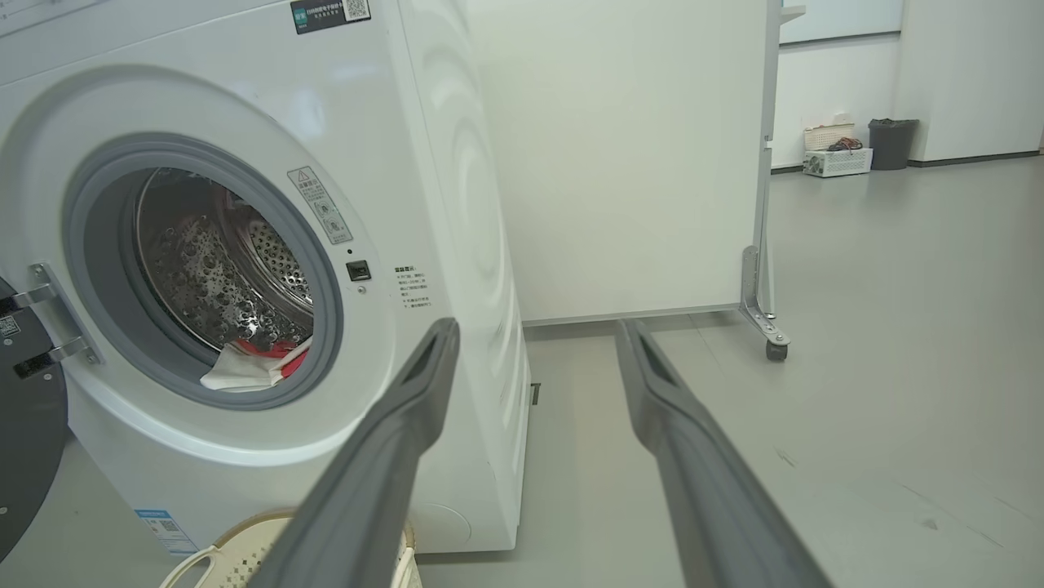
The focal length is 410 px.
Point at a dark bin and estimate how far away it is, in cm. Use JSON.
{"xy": [891, 143], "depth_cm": 225.2}
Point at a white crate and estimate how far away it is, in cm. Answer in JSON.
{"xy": [833, 158], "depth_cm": 237.9}
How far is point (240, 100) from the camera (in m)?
0.349
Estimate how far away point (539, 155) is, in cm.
92.0
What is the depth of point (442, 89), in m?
0.455
